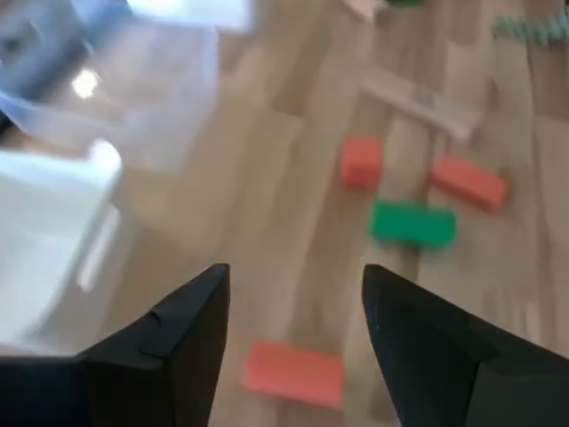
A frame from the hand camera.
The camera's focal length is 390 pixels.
> Which side of the green block at x=406, y=223 would I tap, right or left as seen in the image, to move it farther from the red block at x=291, y=373?
a. right b. left
b
> If we keep only the pixel columns to the right of the red block at x=291, y=373's center, is the green block at x=406, y=223's center kept?
a. yes b. no
a
